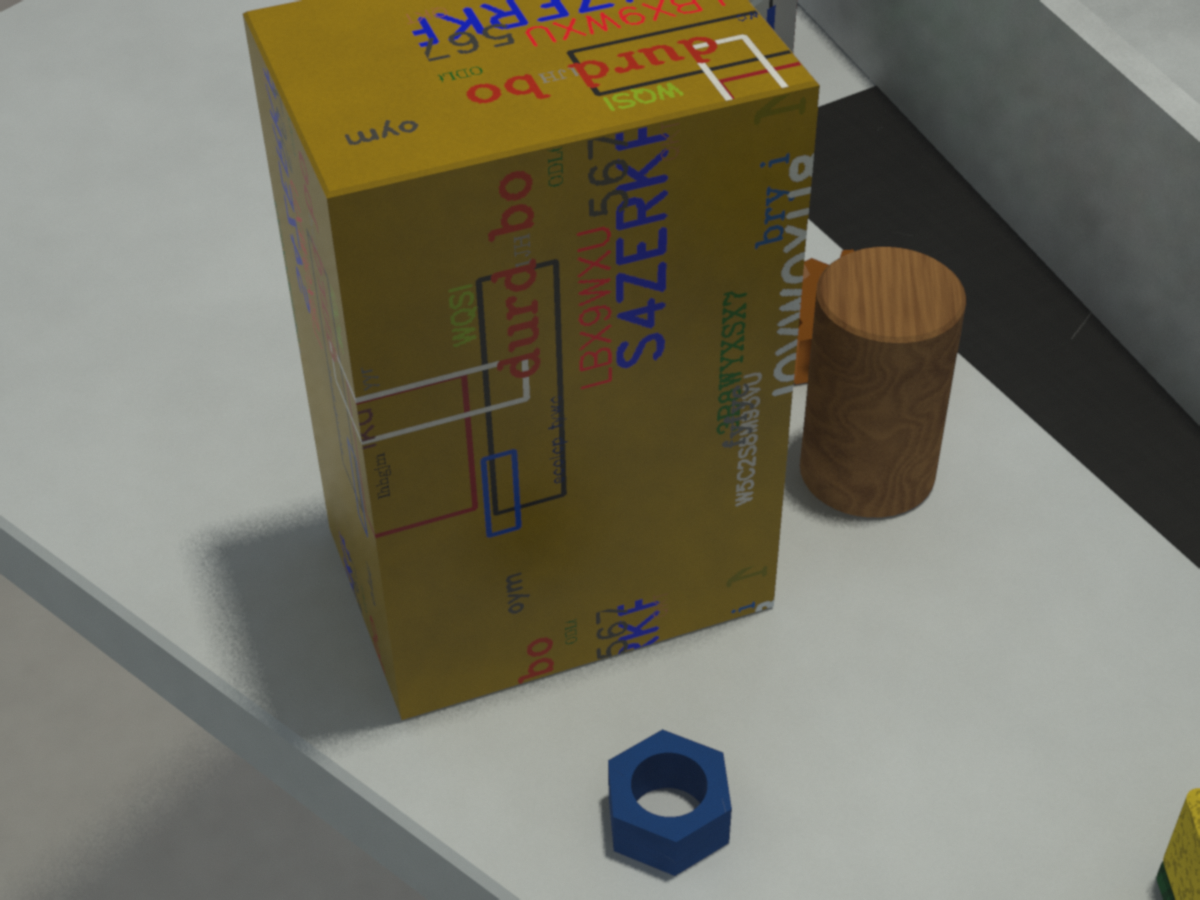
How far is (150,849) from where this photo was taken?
4.788 ft

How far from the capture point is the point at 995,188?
0.555 meters

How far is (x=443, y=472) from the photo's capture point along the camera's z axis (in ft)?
1.223

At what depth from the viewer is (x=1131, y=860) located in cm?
39.5

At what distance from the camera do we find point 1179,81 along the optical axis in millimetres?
604

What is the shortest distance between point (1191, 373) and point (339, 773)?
0.249m

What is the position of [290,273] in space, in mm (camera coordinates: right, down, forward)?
(-68, -39, 400)

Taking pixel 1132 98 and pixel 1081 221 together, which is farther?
pixel 1081 221

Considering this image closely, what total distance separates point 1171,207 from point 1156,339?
1.60 inches

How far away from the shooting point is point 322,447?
0.431 meters

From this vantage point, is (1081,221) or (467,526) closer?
(467,526)

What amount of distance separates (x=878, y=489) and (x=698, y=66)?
15.2 centimetres

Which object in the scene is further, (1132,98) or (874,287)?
(1132,98)

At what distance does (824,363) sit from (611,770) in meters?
0.115

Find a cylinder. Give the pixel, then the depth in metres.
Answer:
[880, 380], 0.434 metres

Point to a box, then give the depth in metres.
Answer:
(541, 315), 0.354 metres

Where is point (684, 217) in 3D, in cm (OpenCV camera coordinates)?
(1.6, -4.5, 35.0)

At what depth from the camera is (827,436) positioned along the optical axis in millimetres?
455

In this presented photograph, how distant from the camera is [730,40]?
0.350 meters
